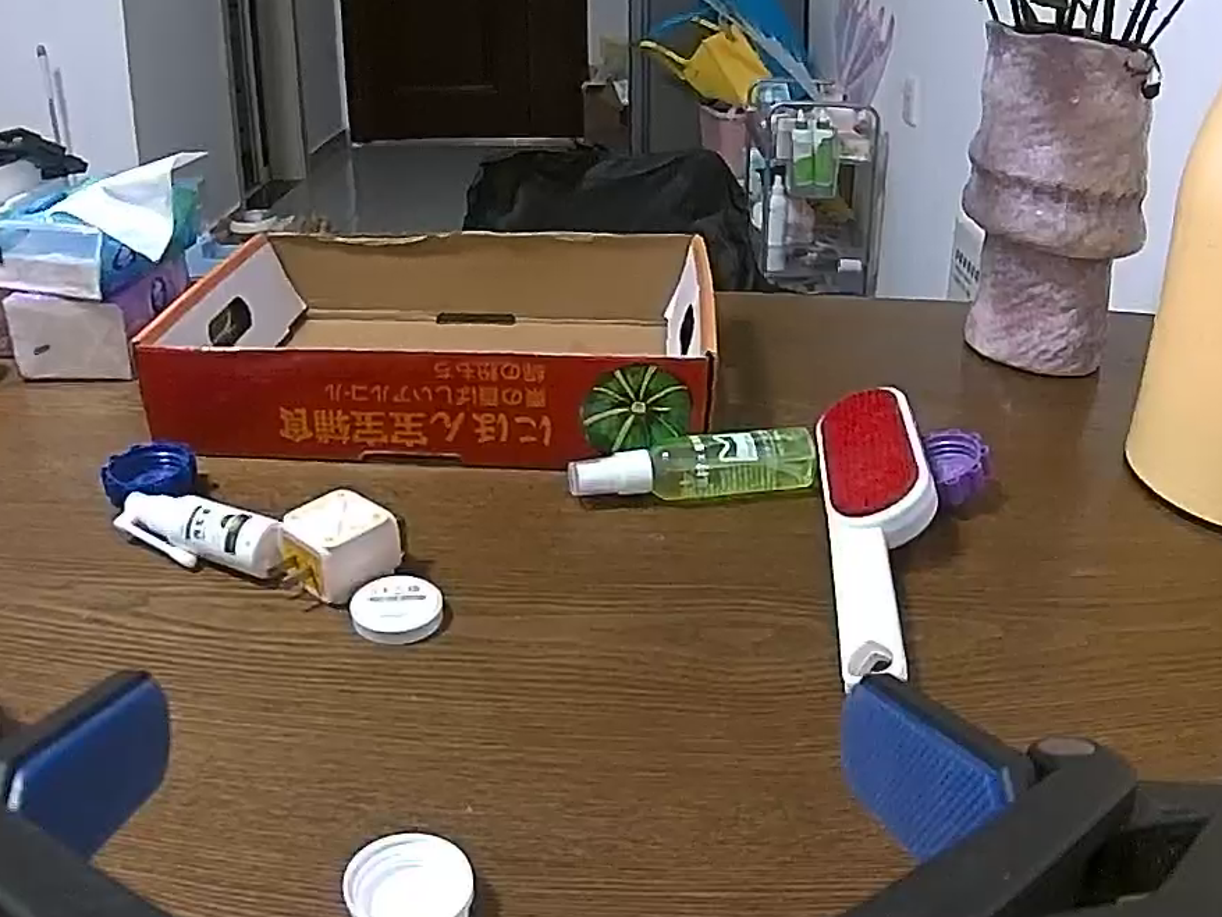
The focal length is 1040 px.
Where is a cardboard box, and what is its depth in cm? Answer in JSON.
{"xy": [510, 358], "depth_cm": 54.3}
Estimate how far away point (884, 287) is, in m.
2.098
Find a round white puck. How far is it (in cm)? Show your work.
Position in the image: (394, 610)
Endpoints: (350, 610), (444, 610)
Apparent size = 444 - 350 = 94 px
Physical size ≈ 4.2 cm
Depth = focal length · physical size / apparent size = 1040 · 4.2 / 94 = 46.5 cm
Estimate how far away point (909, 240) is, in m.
1.917
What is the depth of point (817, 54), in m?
2.745
